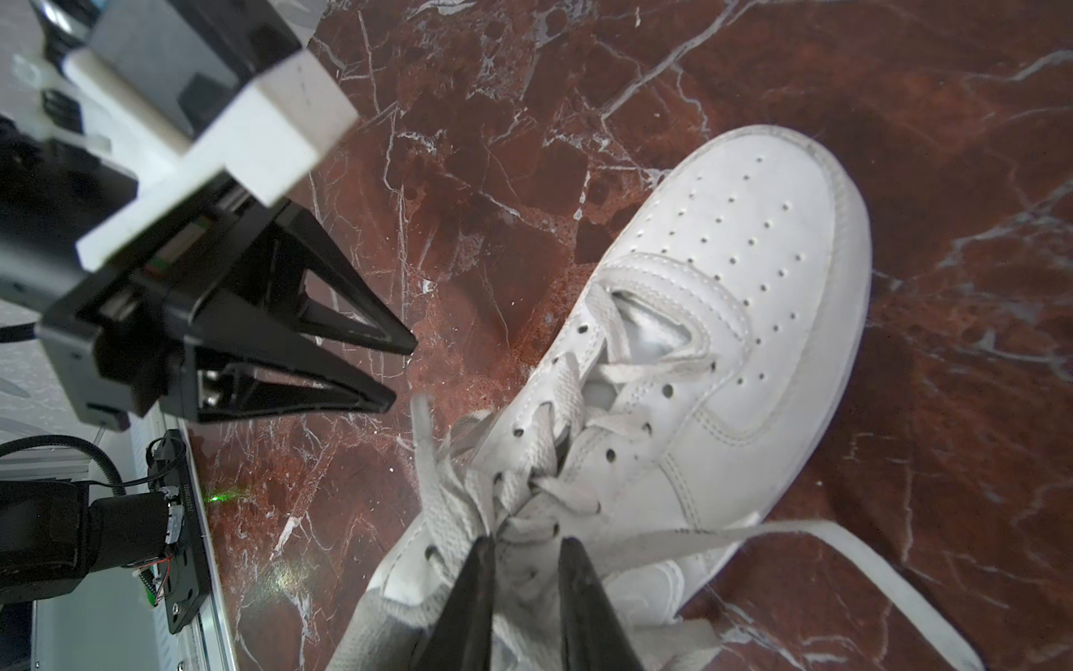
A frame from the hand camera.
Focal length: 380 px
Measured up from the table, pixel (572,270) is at 0.0 centimetres.
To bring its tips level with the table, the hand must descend 10.4 centimetres.
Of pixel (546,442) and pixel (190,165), pixel (190,165) is higher.
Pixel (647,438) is 7.1 centimetres above the table.
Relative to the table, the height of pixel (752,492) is 3.9 centimetres.
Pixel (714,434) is 5.7 centimetres above the table.
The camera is 19.1 centimetres above the table.
